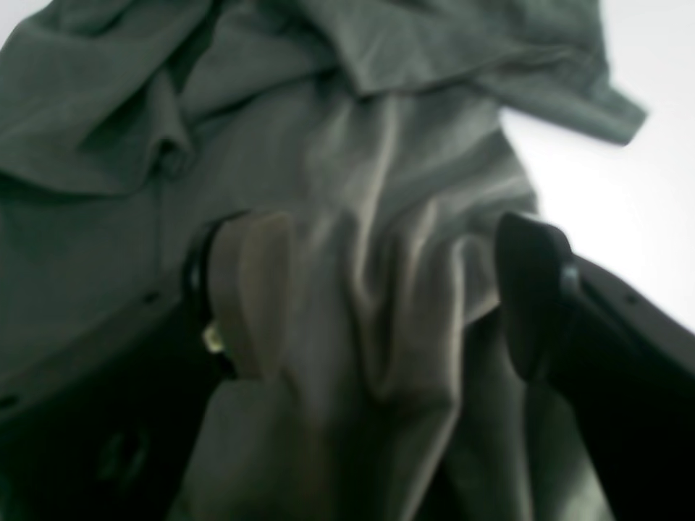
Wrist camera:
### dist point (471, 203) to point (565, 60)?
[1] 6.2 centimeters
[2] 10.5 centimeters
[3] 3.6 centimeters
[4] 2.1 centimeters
2

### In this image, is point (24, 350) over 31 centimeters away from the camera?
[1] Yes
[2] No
2

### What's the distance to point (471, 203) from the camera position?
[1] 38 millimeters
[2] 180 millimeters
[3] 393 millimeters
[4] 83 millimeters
2

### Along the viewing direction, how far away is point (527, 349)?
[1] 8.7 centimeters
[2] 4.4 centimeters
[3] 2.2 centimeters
1

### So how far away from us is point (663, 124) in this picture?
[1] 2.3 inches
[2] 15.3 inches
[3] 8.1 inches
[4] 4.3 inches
3

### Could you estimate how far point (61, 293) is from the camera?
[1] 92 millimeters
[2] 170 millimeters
2

